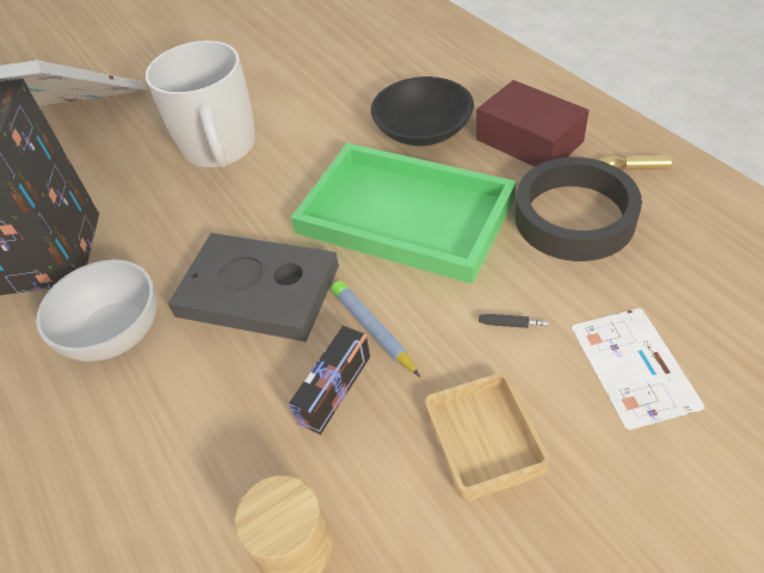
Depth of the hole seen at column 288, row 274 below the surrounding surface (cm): 1.4 cm
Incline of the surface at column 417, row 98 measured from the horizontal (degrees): 46 deg
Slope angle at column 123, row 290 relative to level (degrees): 47 deg
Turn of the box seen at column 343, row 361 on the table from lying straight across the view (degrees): 62 deg
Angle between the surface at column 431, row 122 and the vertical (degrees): 90 deg
